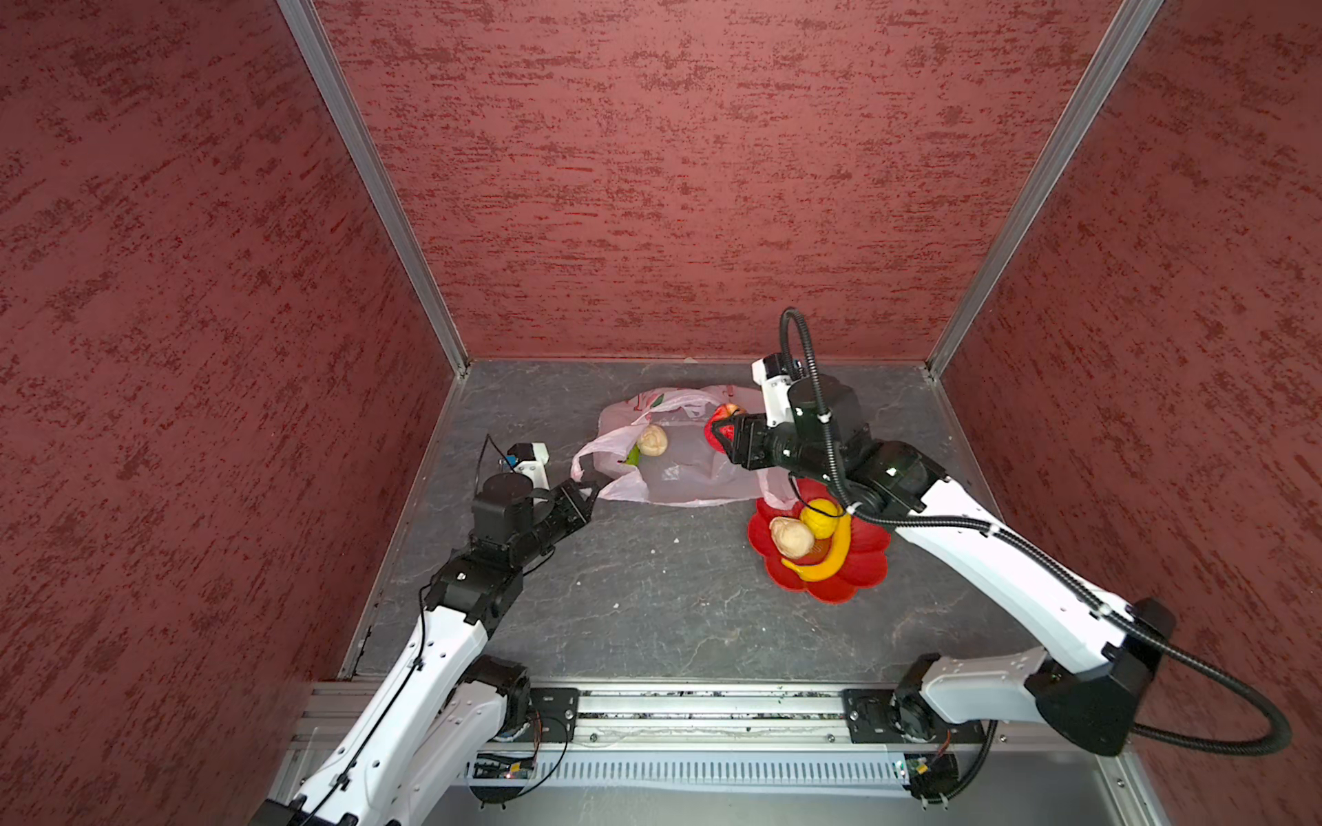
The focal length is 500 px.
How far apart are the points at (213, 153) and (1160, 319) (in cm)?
125.3
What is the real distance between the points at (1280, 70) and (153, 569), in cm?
136.1
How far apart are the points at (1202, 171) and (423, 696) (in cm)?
109.7
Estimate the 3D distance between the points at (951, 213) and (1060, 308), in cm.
26.4
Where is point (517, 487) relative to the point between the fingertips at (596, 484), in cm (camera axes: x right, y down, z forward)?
-6.3, -2.6, -19.0
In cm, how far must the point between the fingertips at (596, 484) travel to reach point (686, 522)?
25.6
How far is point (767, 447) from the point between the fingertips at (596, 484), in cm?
29.2
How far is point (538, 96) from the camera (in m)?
0.804
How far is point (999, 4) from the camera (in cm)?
72.0
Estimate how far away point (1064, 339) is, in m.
0.873
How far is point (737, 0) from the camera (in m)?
0.710
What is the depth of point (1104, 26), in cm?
74.1
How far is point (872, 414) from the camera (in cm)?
114.6
